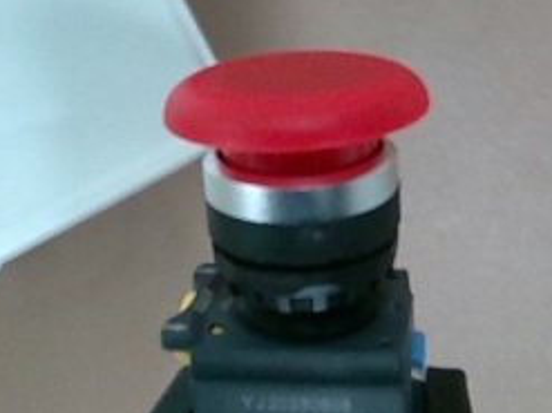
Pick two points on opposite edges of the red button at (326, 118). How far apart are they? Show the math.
Physical size: about 3.6 cm
Opposite edges: (166, 118), (419, 118)
Size in the image = 419 - 166 = 253 px
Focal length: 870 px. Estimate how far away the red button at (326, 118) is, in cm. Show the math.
Distance from the camera = focal length * physical size / size in the image = 870 * 3.6 / 253 = 12.4 cm
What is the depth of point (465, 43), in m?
0.40
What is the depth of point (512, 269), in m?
0.41
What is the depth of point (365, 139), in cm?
12.2
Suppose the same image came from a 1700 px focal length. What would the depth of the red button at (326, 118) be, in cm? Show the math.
Distance from the camera = focal length * physical size / size in the image = 1700 * 3.6 / 253 = 24.2 cm
